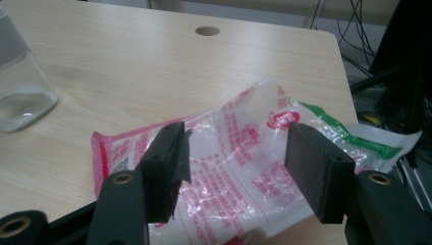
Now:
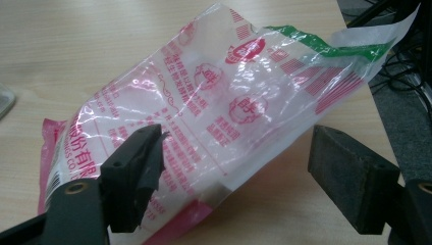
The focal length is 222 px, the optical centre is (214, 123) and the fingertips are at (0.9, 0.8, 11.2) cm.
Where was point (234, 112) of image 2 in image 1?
[276, 172]
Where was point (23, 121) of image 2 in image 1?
[64, 125]
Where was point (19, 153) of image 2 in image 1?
[58, 155]
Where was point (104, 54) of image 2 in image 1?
[142, 78]
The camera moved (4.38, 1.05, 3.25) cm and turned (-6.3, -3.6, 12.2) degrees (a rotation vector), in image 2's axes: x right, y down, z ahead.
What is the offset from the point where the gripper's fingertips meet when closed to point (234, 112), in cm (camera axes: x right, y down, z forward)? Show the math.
In image 1: (276, 172)
Lens distortion: small
With the camera's turn undone = (276, 172) rotated by (6.3, 3.6, -12.2) degrees = (297, 132)
Parallax in x = 297 - 234 = 63 px
Pixels from centre = 297 - 214 = 83 px
Depth = (focal length · move right - pixels from centre · move ahead) / parallax = (222 · 4.38 - 83 · 3.25) / 63 = (972.36 - 269.75) / 63 = 702.61 / 63 = 11.2 cm
Right of the camera = (x - centre x) · depth / focal length = (234 - 214) · 11.2 / 222 = 1.0 cm
Down from the camera = (y - centre y) · depth / focal length = (112 - 123) · 11.2 / 222 = -0.6 cm
Offset = (right, down, depth) - fingertips = (1.0, -0.6, 11.2) - (0.9, 0.8, 11.2) = (0.1, -1.4, 0.0) cm
Between the fingers? maybe
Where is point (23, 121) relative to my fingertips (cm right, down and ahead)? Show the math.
In image 1: (64, 125)
Lens distortion: small
With the camera's turn undone = (64, 125) rotated by (6.3, 3.6, -12.2) degrees = (85, 130)
Parallax in x = 85 - 23 = 62 px
Pixels from centre = 85 - 214 = -129 px
Depth = (focal length · move right - pixels from centre · move ahead) / parallax = (222 · 4.38 - (-129) · 3.25) / 62 = (972.36 - (-419.25)) / 62 = 1391.61 / 62 = 22.4 cm
Right of the camera ≈ -19.5 cm
Down from the camera ≈ -0.1 cm
Offset = (right, down, depth) - fingertips = (-19.5, -0.1, 22.4) - (0.9, 0.8, 11.2) = (-20.4, -0.9, 11.2) cm
Between the fingers? no
